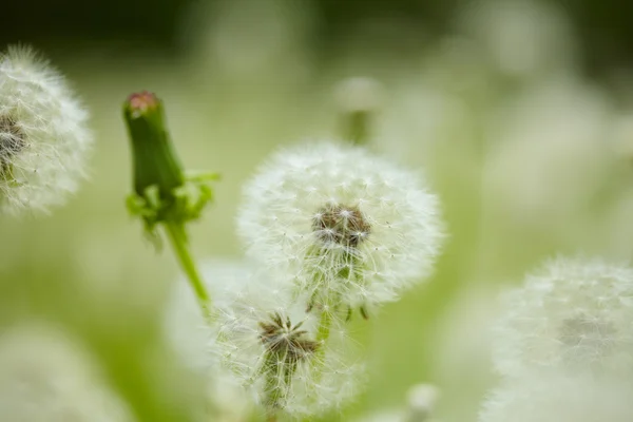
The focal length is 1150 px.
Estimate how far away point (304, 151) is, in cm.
27.6
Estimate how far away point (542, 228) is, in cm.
35.5
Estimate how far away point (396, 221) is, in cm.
25.7
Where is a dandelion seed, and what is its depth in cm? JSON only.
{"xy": [341, 225], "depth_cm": 24.7}
